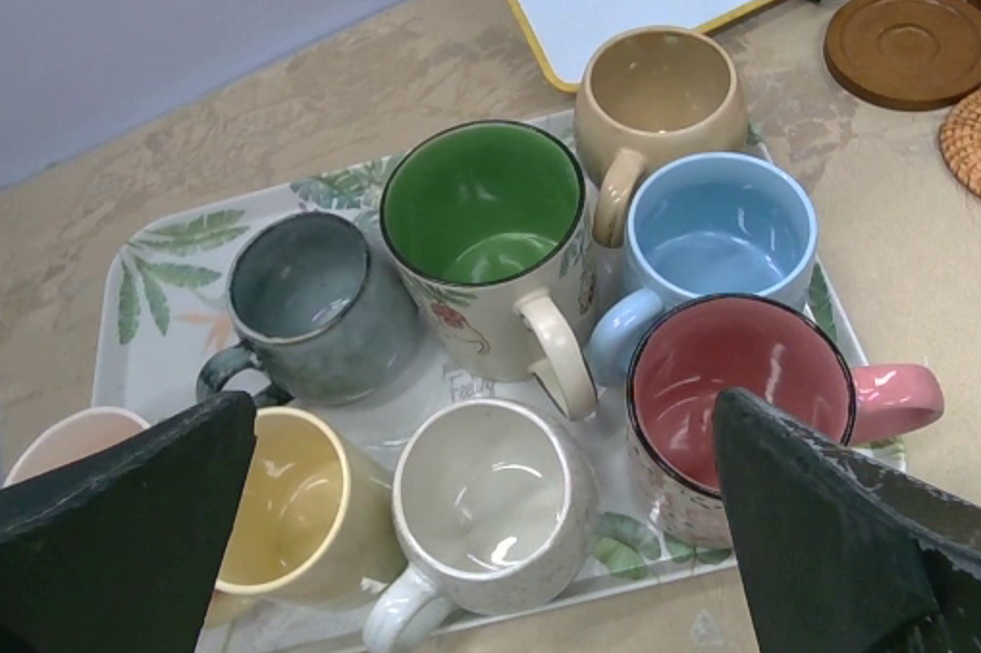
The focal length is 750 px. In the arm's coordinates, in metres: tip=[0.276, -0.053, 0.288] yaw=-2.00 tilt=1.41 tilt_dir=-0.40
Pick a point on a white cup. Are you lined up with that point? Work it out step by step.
White cup: pixel (494, 486)
Spot straight below the gripper: (596, 620)
Gap right in the image ≈ -0.050 m
Gap up in the image ≈ 0.065 m
Image right, in the arm's axes = (cos(yaw), sin(yaw)) = (cos(-2.00), sin(-2.00)) = (-0.416, -0.909)
Image up, in the arm's axes = (-sin(yaw), cos(yaw)) = (0.909, -0.416)
Move = gap right × image right + gap up × image up = -0.050 × (-0.416, -0.909) + 0.065 × (0.909, -0.416) = (0.080, 0.018) m
New position = tip + move = (0.276, -0.053) + (0.080, 0.018) = (0.356, -0.035) m
Length of the move = √(0.080² + 0.018²) = 0.082 m
Lined up (within 0.02 m)? 0.082 ≥ 0.02, so no
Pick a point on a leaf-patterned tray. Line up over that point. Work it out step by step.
Leaf-patterned tray: pixel (162, 309)
Spot straight below the gripper: (596, 620)
Gap right in the image ≈ -0.280 m
Gap up in the image ≈ 0.200 m
Image right, in the arm's axes = (cos(yaw), sin(yaw)) = (cos(-2.00), sin(-2.00)) = (-0.416, -0.909)
Image up, in the arm's axes = (-sin(yaw), cos(yaw)) = (0.909, -0.416)
Move = gap right × image right + gap up × image up = -0.280 × (-0.416, -0.909) + 0.200 × (0.909, -0.416) = (0.298, 0.171) m
New position = tip + move = (0.276, -0.053) + (0.298, 0.171) = (0.574, 0.118) m
Length of the move = √(0.298² + 0.171²) = 0.344 m
Lined up before moving (within 0.02 m)? 0.344 ≥ 0.02, so no
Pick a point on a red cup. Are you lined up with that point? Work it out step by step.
Red cup: pixel (719, 341)
Spot straight below the gripper: (596, 620)
Gap right in the image ≈ 0.069 m
Gap up in the image ≈ 0.097 m
Image right, in the arm's axes = (cos(yaw), sin(yaw)) = (cos(-2.00), sin(-2.00)) = (-0.416, -0.909)
Image up, in the arm's axes = (-sin(yaw), cos(yaw)) = (0.909, -0.416)
Move = gap right × image right + gap up × image up = 0.069 × (-0.416, -0.909) + 0.097 × (0.909, -0.416) = (0.059, -0.103) m
New position = tip + move = (0.276, -0.053) + (0.059, -0.103) = (0.335, -0.156) m
Length of the move = √(0.059² + (-0.103)²) = 0.119 m
Lined up (within 0.02 m)? 0.119 ≥ 0.02, so no
